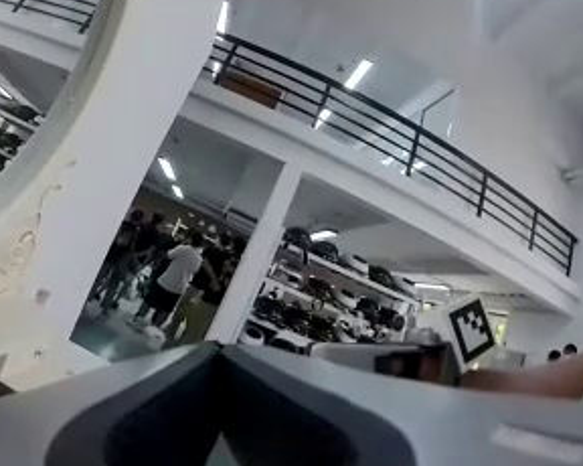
Operator: Is the spot at pixel (415, 203) less than 2 meters out from the lens? (Y/N)
Robot: N
Operator: Work out how far the spot at pixel (363, 136) is from the camera's viewpoint.
Robot: I'd say 3.84 meters.
Operator: Let me know the depth of the spot at pixel (162, 112).
Robot: The camera is 1.01 meters from the spot at pixel (162, 112).
Operator: In terms of distance from the camera, does the spot at pixel (494, 177) exceed the spot at pixel (1, 351)? (Y/N)
Robot: Y
Operator: For this image, determine the depth of the spot at pixel (241, 3).
Robot: Depth: 3.79 meters.
Operator: What is the distance between the camera and the spot at pixel (231, 317)?
Robot: 3.09 meters or so.
Operator: Checking: how far is the spot at pixel (363, 136) from the spot at pixel (1, 351)?
Robot: The distance is about 4.02 meters.
